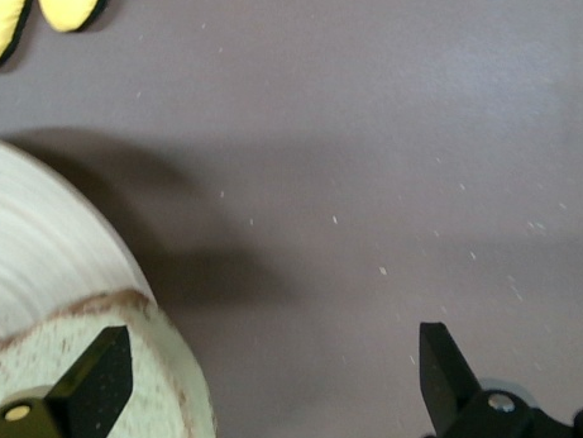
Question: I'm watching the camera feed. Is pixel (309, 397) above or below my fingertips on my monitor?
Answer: In the 2D image, pixel (309, 397) is below the fingertips.

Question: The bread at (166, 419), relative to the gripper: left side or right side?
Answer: I'd say left.

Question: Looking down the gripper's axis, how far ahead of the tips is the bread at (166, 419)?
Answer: 1.2 in from the fingertips.

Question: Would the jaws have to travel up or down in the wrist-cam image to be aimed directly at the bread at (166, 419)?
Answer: Should be down.

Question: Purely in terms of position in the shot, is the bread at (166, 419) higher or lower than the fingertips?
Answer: In the shot, the bread at (166, 419) appears lower than the fingertips.

